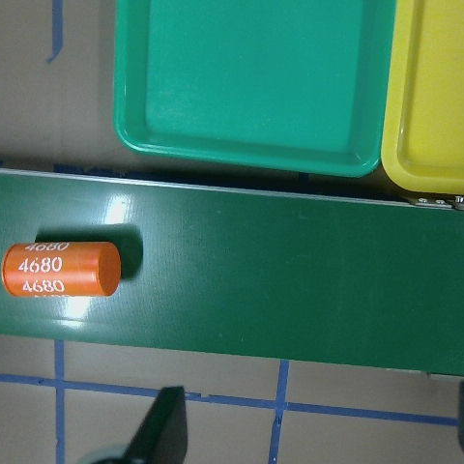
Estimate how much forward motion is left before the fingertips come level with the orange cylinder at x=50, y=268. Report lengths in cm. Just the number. 20.9
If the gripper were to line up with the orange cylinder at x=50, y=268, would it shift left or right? left
